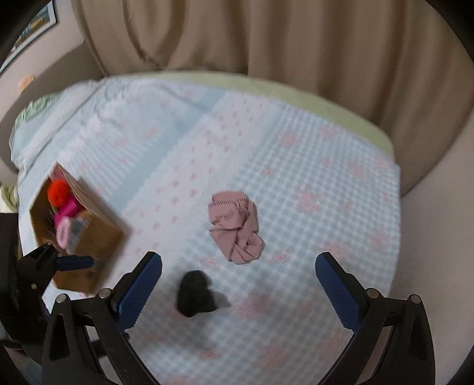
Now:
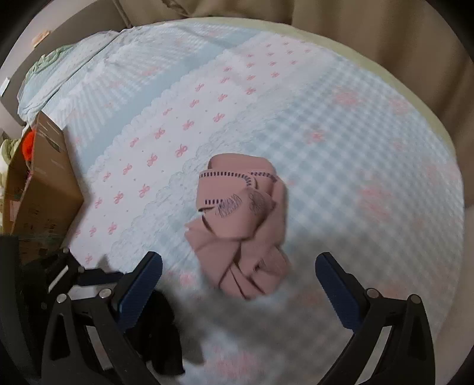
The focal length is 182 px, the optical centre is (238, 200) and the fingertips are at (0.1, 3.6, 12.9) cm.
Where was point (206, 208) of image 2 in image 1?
[216, 221]
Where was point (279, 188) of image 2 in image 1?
[251, 205]
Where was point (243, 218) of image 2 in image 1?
[237, 219]
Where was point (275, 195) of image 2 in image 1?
[249, 209]
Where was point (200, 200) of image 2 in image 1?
[211, 218]
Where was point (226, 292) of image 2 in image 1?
[235, 261]
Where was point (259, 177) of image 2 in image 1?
[240, 201]
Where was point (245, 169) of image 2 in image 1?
[232, 198]
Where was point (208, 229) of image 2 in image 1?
[221, 227]
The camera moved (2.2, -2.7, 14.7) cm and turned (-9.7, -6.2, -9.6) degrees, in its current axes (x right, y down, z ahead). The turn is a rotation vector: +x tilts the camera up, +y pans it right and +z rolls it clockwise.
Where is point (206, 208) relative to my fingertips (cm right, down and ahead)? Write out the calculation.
In image 1: (216, 221)
Lens distortion: small
Without the rotation = (216, 221) rotated by (9.7, 6.2, 9.6) degrees = (235, 188)
Disparity in x = 235 − 206 = 29 px
Pixels from centre = 235 − 238 = -3 px
Depth = (focal length × move right − pixels from centre × move ahead) ÷ disparity = (182 × 2.2 − (-3) × 14.7) ÷ 29 = (400.4 − (-44.1)) ÷ 29 = 444.5 ÷ 29 = 15.3 cm
Right of the camera = (x − centre x) × depth ÷ focal length = (206 − 238) × 15.3 ÷ 182 = -2.7 cm
Down from the camera = (y − centre y) × depth ÷ focal length = (208 − 200) × 15.3 ÷ 182 = 0.7 cm
Offset = (right, down, depth) − fingertips = (-2.7, 0.7, 15.3) − (0.1, 3.6, 12.9) = (-2.8, -2.9, 2.4) cm
Would the fingertips close on that exact spot? no
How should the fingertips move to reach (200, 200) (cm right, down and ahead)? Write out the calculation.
In image 1: (211, 218)
Lens distortion: small
Without the rotation = (211, 218) rotated by (9.7, 6.2, 9.6) degrees = (231, 184)
Disparity in x = 231 − 200 = 31 px
Pixels from centre = 231 − 238 = -7 px
Depth = (focal length × move right − pixels from centre × move ahead) ÷ disparity = (182 × 2.2 − (-7) × 14.7) ÷ 31 = (400.4 − (-102.9)) ÷ 31 = 503.3 ÷ 31 = 16.2 cm
Right of the camera = (x − centre x) × depth ÷ focal length = (200 − 238) × 16.2 ÷ 182 = -3.4 cm
Down from the camera = (y − centre y) × depth ÷ focal length = (200 − 200) × 16.2 ÷ 182 = 0.0 cm
Offset = (right, down, depth) − fingertips = (-3.4, 0.0, 16.2) − (0.1, 3.6, 12.9) = (-3.5, -3.6, 3.3) cm
Would the fingertips close on that exact spot? no
